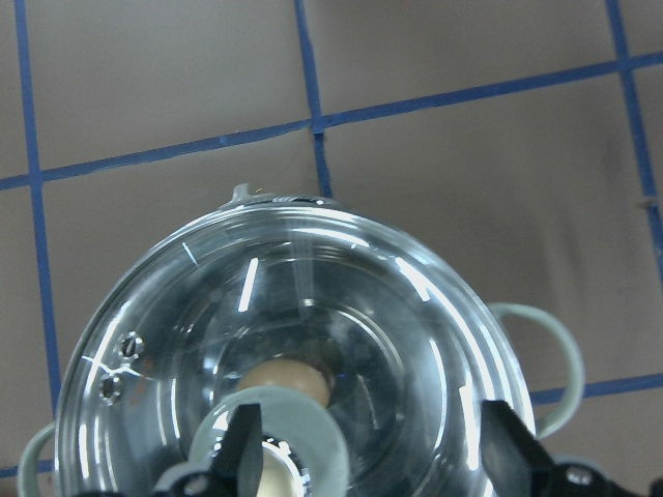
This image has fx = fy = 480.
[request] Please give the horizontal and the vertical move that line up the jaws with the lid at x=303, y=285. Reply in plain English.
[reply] In the wrist camera view, aligning the jaws with the lid at x=303, y=285 takes a move of 0.032 meters left and 0.021 meters up.
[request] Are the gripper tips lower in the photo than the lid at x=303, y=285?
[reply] Yes.
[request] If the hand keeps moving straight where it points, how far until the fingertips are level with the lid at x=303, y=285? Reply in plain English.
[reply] The remaining forward travel before the fingers are even with the lid at x=303, y=285 is 0.150 meters.
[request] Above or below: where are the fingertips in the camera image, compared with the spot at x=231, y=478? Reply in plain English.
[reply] The fingertips appear above the spot at x=231, y=478 in the camera image.
